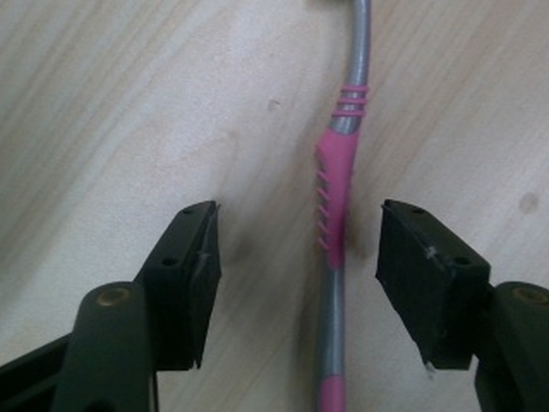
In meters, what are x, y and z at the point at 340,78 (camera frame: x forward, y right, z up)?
(0.112, 0.020, 0.038)

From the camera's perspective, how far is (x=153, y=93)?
0.353 feet

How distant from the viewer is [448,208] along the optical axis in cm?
11.7

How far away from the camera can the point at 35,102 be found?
0.105 m

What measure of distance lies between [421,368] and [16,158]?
13.9 centimetres

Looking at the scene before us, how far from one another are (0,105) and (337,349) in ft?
0.394

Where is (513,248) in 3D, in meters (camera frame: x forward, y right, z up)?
(0.119, 0.076, -0.013)

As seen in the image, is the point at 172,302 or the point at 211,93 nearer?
the point at 172,302

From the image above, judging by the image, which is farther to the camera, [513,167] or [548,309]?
[513,167]

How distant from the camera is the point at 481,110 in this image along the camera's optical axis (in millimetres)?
115

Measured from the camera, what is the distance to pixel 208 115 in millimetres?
109

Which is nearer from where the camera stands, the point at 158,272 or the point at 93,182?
the point at 158,272

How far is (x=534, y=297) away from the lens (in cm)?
6.6

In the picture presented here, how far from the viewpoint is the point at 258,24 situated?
4.28 inches

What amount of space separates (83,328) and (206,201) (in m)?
0.056

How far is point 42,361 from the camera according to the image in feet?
0.195

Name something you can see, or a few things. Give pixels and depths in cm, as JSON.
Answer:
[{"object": "toothbrush", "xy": [337, 213], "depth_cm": 10.8}]

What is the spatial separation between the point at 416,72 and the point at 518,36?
0.034 m
